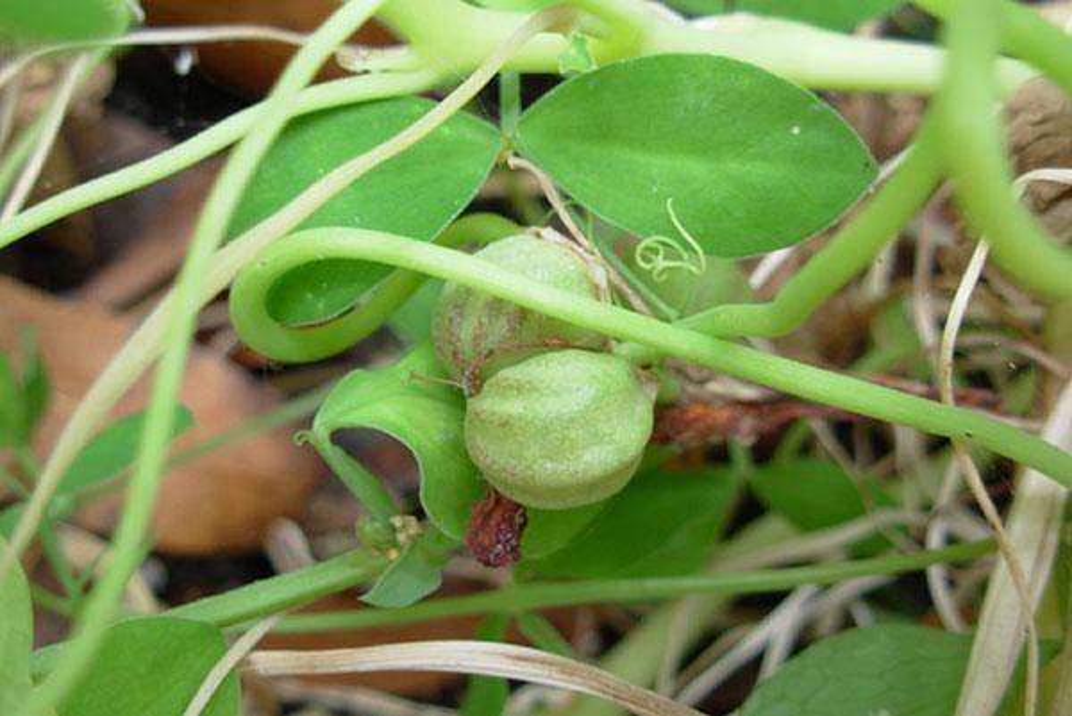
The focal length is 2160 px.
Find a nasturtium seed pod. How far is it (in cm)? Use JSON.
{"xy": [560, 427], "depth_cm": 11.7}
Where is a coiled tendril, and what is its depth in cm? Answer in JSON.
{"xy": [669, 245], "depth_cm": 13.1}
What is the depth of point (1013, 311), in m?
0.151
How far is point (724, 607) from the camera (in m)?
0.167
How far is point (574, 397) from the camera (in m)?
0.118
